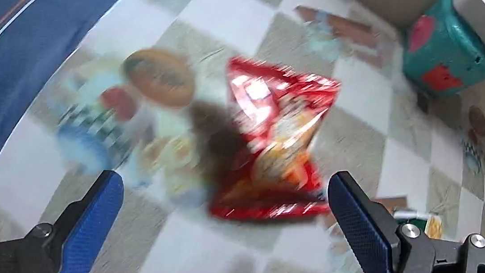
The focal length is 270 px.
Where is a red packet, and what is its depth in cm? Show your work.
Pixel: (281, 105)
Edges: (268, 218), (286, 67)
Size in the image = √((286 − 268)² + (218 − 67)²) = 152 px
Physical size ≈ 9.2 cm
Depth = focal length × physical size ÷ size in the image = 270 × 9.2 ÷ 152 = 16.3 cm
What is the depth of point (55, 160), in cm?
14.3
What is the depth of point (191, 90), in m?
0.184
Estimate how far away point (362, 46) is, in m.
0.246
